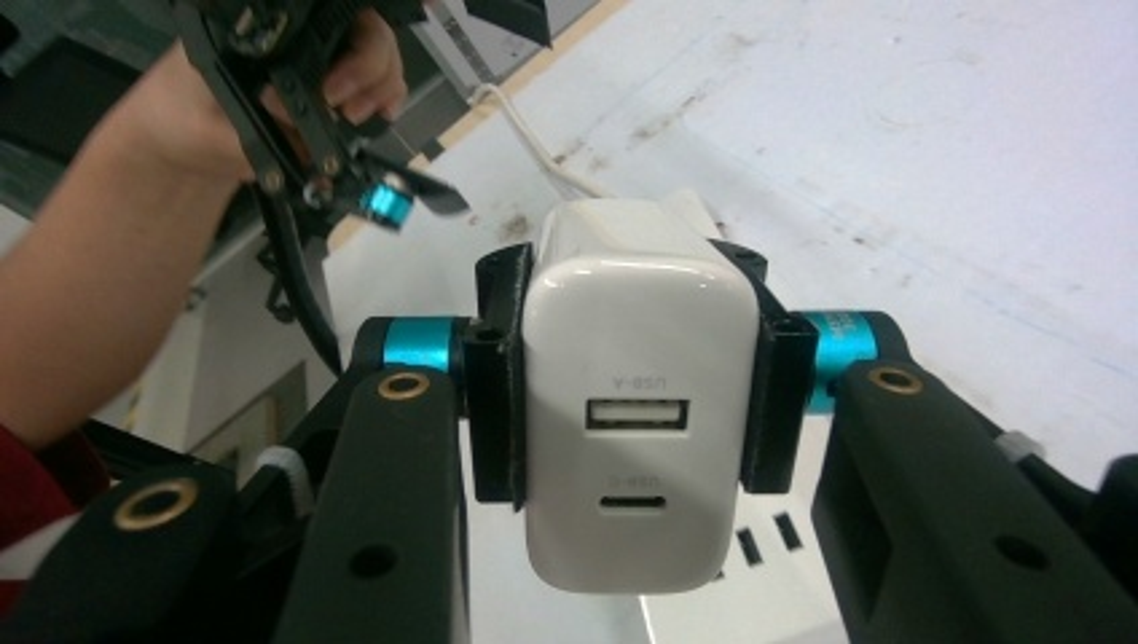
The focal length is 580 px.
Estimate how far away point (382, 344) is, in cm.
9.3
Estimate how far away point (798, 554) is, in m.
0.187
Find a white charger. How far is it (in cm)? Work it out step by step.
Position in the image: (642, 304)
Opposite edges: (527, 395), (747, 395)
Apparent size = 747 - 527 = 220 px
True size: about 3.3 cm
Distance = focal length * true size / apparent size = 580 * 3.3 / 220 = 8.7 cm
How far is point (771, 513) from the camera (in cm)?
19.8
